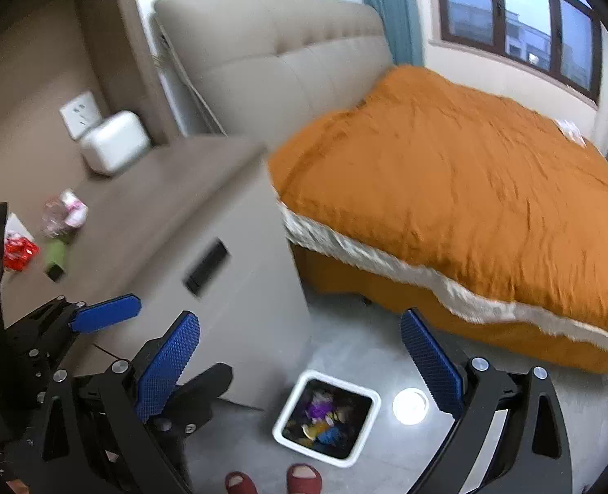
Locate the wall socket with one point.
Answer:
(81, 113)

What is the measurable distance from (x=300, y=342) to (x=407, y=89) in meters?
1.321

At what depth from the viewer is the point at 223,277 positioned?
34.1 centimetres

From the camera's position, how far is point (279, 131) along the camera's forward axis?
0.644 metres

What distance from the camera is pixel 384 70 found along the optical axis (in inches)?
49.44

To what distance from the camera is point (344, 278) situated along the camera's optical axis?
0.783m

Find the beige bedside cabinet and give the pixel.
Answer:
[235,238]

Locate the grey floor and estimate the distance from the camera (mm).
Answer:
[341, 344], 890 mm

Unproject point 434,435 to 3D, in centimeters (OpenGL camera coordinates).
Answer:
(45.4, -64.8, -59.0)

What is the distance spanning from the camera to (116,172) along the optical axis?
0.350 m

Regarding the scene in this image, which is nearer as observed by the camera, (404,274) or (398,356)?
(404,274)

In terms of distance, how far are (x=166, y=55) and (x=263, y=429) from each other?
1185mm

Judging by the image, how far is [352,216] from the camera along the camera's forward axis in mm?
600

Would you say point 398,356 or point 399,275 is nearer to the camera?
point 399,275

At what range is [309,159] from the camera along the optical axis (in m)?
0.695

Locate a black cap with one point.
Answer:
(56, 273)

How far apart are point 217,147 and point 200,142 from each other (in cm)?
5.7

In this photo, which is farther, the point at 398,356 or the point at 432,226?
the point at 398,356

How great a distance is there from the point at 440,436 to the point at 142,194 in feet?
3.430

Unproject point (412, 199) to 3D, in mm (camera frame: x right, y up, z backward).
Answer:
(273, 119, -582)

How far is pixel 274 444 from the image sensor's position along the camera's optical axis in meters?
0.669
